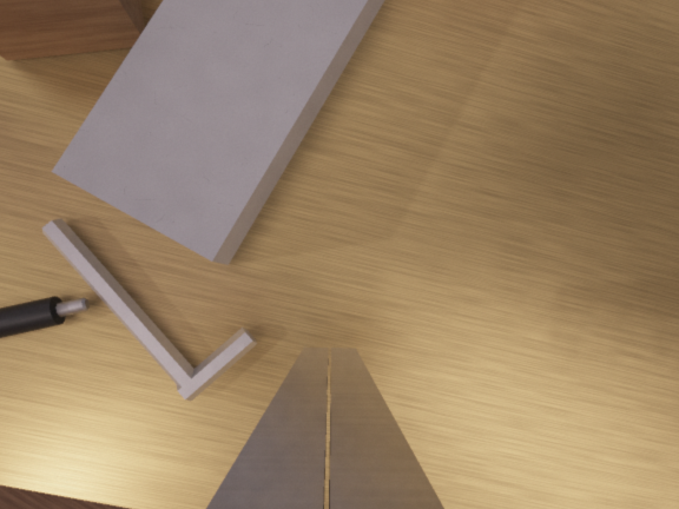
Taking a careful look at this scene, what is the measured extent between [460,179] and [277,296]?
0.310ft

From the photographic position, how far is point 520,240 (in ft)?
0.659

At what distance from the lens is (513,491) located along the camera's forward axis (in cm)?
19.4

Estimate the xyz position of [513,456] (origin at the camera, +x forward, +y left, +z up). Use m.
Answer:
(0.195, -0.075, -0.087)

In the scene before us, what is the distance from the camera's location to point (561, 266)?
0.202 m

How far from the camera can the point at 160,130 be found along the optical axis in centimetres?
15.2

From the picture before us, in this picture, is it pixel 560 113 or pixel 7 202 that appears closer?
pixel 7 202

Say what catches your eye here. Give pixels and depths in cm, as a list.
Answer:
- hex key (142, 322): 17.6 cm
- plug (20, 318): 16.9 cm
- block (221, 98): 15.5 cm

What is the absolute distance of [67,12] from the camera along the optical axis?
160 millimetres

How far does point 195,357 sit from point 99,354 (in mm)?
37

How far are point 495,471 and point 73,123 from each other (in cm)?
22.9

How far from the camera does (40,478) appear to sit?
0.580 feet

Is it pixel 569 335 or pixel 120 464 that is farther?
pixel 569 335

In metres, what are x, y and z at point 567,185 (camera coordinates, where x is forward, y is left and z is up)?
(0.205, -0.103, 0.031)

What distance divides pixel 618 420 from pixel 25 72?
29.2 cm

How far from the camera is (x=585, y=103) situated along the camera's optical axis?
0.208 m

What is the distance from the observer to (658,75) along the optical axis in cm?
21.2
